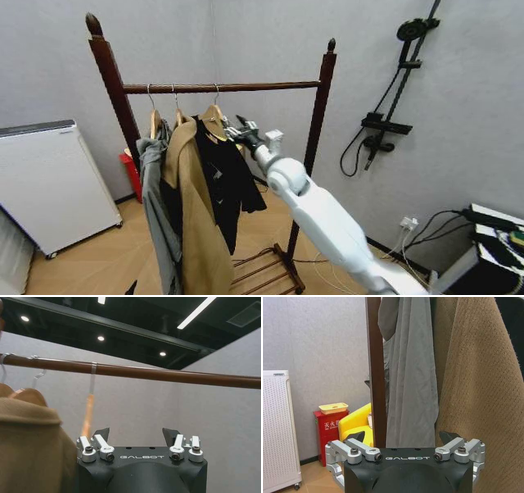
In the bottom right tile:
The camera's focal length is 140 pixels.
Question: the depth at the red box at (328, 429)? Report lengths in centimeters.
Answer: 121.6 cm

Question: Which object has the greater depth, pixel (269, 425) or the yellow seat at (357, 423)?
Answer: the yellow seat at (357, 423)

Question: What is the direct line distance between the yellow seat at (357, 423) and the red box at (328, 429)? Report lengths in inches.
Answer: 10.0 in

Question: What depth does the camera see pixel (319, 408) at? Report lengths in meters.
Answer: 1.253 m

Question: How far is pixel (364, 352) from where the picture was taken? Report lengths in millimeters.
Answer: 1510 mm

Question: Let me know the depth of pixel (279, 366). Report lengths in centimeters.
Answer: 109.0 cm

